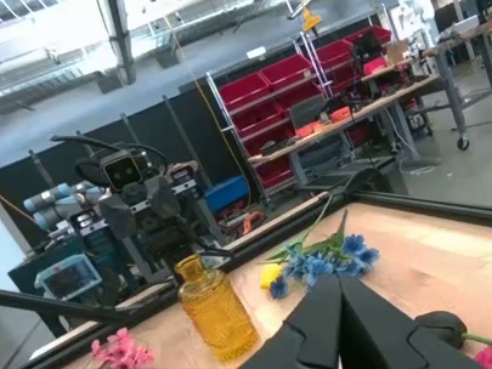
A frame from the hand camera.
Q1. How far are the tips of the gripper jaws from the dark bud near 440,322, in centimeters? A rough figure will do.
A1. 26 centimeters

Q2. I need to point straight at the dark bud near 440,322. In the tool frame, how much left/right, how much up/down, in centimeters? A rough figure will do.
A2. right: 11 centimeters, then down: 14 centimeters

